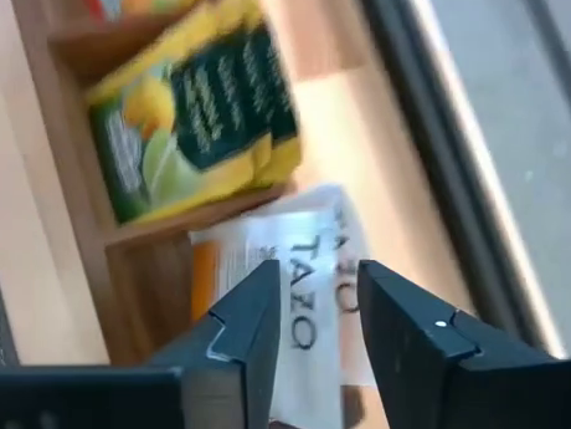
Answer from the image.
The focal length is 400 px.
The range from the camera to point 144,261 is eighteen centimetres.
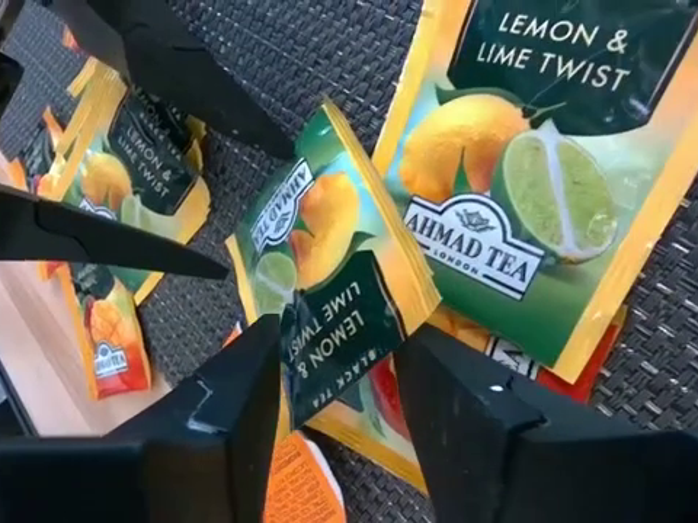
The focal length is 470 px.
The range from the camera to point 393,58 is twelve centimetres.
